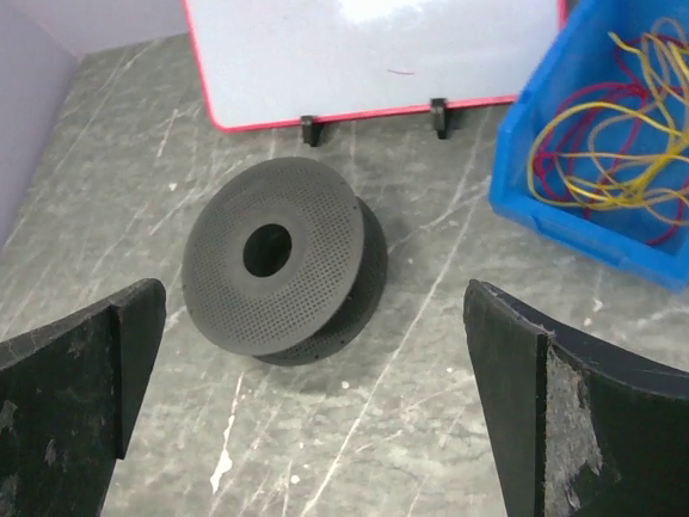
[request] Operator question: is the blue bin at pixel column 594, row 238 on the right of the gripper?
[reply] Yes
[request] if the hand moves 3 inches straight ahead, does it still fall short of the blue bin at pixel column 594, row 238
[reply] Yes
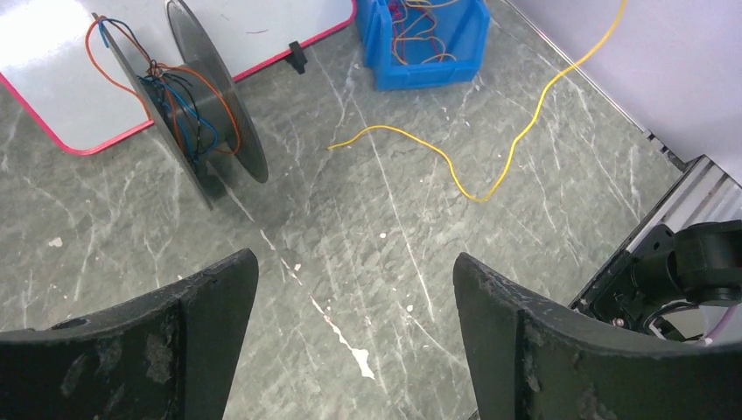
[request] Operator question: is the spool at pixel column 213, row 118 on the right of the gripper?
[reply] No
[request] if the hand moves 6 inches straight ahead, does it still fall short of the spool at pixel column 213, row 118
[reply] Yes
